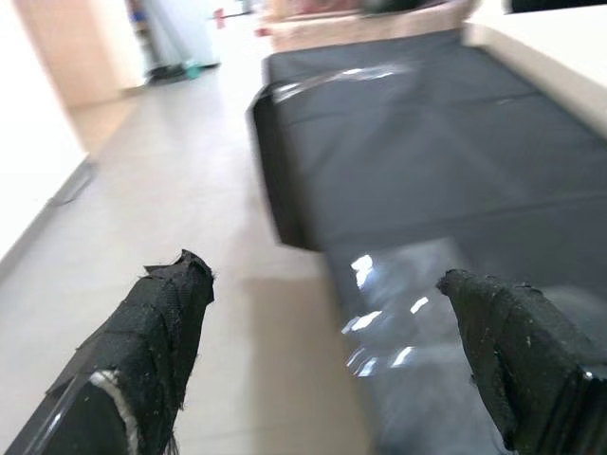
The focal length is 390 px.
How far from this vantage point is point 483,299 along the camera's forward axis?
0.09 m

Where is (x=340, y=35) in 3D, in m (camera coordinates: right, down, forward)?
(0.094, -0.515, 1.016)

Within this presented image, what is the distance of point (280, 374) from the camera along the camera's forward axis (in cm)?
93.2

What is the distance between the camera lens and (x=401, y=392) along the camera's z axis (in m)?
0.17

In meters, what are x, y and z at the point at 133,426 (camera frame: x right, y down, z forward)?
(-0.028, 0.032, 0.064)

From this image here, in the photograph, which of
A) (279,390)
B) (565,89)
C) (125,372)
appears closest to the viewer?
(125,372)

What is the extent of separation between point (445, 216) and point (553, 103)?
25.4 cm

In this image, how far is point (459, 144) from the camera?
35.4 centimetres

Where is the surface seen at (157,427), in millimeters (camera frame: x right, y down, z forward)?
(-26, 35, 69)

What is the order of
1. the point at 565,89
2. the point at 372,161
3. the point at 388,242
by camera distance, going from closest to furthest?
the point at 388,242, the point at 372,161, the point at 565,89

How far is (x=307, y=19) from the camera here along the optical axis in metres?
1.00

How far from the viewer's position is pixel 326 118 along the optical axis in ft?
1.40

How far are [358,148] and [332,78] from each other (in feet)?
0.71

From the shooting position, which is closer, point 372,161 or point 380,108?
point 372,161

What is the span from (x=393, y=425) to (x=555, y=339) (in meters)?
0.11

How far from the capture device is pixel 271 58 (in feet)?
2.27

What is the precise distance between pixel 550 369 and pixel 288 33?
1081 mm

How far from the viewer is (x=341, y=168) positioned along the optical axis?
0.34 metres

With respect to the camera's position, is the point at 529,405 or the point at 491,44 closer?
the point at 529,405

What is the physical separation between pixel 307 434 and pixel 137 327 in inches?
33.57

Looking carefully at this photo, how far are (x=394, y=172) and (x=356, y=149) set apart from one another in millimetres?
54

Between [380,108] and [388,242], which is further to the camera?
[380,108]

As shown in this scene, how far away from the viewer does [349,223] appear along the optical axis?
27.7cm
